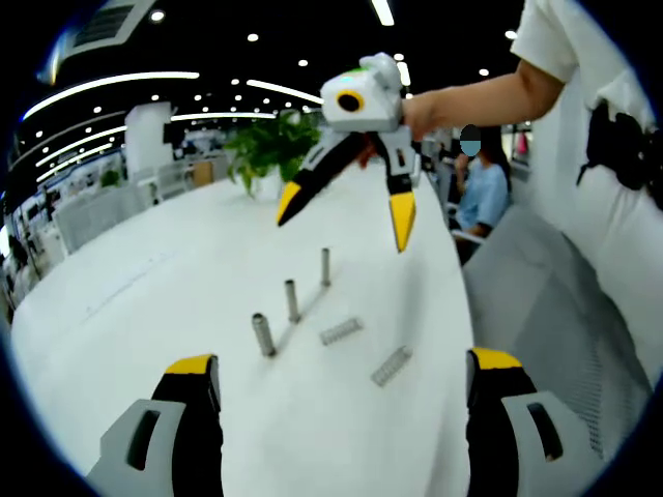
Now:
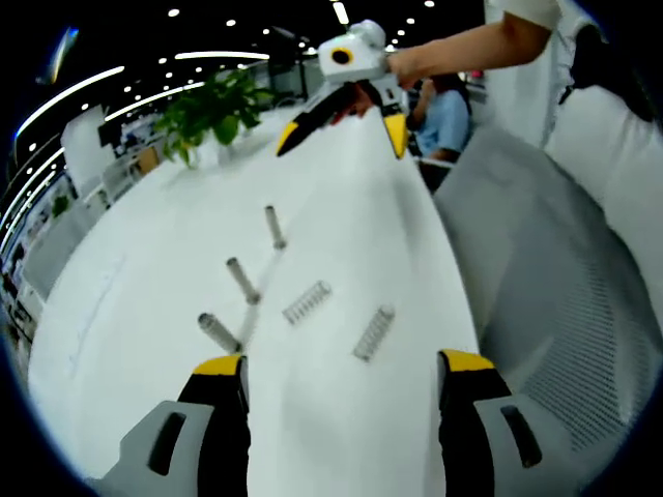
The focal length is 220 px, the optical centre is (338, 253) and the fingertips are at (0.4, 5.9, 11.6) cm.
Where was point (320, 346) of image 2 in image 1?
[346, 367]
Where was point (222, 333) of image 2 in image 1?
[266, 337]
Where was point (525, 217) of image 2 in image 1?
[539, 291]
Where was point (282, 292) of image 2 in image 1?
[321, 319]
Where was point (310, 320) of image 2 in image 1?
[341, 346]
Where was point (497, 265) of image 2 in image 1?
[508, 337]
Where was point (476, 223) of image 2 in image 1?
[494, 293]
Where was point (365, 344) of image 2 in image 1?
[383, 373]
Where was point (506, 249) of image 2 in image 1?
[518, 322]
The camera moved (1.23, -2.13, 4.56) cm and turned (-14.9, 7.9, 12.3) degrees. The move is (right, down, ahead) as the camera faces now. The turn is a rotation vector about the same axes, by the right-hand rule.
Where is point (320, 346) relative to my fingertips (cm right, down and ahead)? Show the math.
In image 1: (346, 367)
Lens distortion: too large to triangulate
Depth by eye: about 17.8 cm
Right of the camera: about -1.6 cm
Down from the camera: about 8.0 cm
From the fingertips = (right, down, depth) - fingertips = (-1.6, 8.0, 17.8) - (0.4, 5.9, 11.6) = (-2.0, 2.1, 6.2) cm
Between the fingers? no
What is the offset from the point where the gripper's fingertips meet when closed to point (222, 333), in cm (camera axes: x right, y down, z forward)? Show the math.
In image 1: (266, 337)
Lens distortion: too large to triangulate
Depth by eye: about 15.2 cm
Right of the camera: about -9.5 cm
Down from the camera: about 6.5 cm
From the fingertips = (right, down, depth) - fingertips = (-9.5, 6.5, 15.2) - (0.4, 5.9, 11.6) = (-9.9, 0.6, 3.6) cm
Between the fingers? no
